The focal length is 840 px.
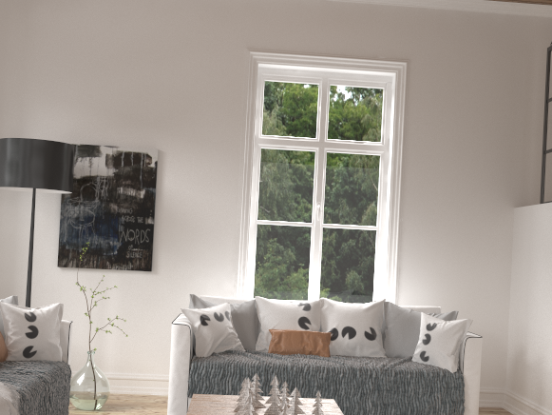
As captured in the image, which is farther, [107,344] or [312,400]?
[107,344]

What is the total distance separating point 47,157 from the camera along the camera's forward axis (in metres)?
5.59

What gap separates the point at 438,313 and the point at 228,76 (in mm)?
2357

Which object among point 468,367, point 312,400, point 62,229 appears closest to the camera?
point 312,400

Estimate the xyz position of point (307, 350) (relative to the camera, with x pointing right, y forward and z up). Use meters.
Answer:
(0.20, 5.44, -0.93)

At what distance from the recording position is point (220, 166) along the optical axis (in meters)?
6.35

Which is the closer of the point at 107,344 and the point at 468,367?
the point at 468,367

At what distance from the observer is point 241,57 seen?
6.40 meters

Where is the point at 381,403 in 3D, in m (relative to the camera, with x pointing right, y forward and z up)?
(0.65, 5.13, -1.20)

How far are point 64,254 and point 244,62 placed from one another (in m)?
1.95

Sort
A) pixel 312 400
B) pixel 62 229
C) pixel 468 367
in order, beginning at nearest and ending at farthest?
1. pixel 312 400
2. pixel 468 367
3. pixel 62 229

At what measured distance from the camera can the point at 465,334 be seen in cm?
525

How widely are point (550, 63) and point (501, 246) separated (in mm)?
1405

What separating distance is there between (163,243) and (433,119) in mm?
2249

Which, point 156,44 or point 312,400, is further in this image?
point 156,44

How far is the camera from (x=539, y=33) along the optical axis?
21.3 ft

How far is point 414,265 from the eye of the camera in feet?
20.9

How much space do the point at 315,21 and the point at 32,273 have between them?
2824 millimetres

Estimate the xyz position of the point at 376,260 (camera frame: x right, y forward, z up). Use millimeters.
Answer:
(788, 6553, -413)

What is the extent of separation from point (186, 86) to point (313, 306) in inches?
76.3

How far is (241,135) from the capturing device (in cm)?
636

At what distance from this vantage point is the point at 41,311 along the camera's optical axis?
4794 millimetres

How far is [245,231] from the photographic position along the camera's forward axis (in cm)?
635
